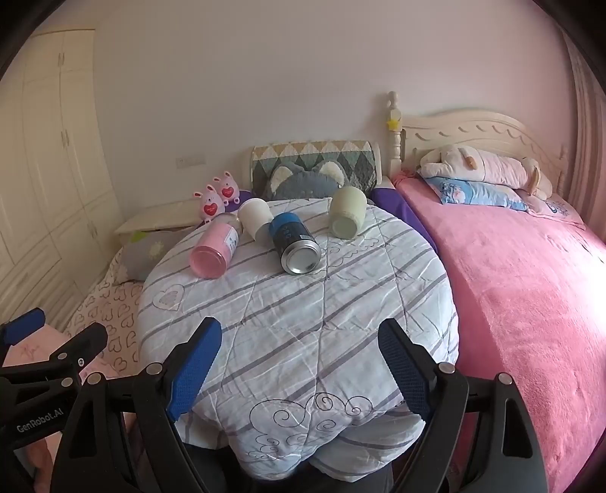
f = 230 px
| depth offset point (153,144) relative to point (225,190) | 28.6 cm |
| camera range to point (449,321) | 28.6 cm |
| point (253,304) distance from lens | 32.5 cm |
| point-to-point distance point (153,144)–point (449,321) | 192.1 cm |
| depth of point (463,257) | 59.6 cm |
